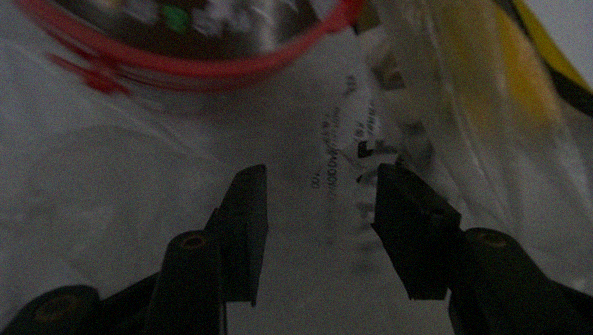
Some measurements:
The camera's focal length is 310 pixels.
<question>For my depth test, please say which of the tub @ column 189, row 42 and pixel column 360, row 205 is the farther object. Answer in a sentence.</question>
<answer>That would be pixel column 360, row 205.</answer>
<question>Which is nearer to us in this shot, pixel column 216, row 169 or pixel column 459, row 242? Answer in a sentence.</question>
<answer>Pixel column 459, row 242 sits closer.</answer>
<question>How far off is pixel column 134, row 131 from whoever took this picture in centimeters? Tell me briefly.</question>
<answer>Looks like 9.9 cm.</answer>
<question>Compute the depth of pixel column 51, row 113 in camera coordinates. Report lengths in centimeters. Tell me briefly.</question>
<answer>Depth: 10.2 cm.</answer>
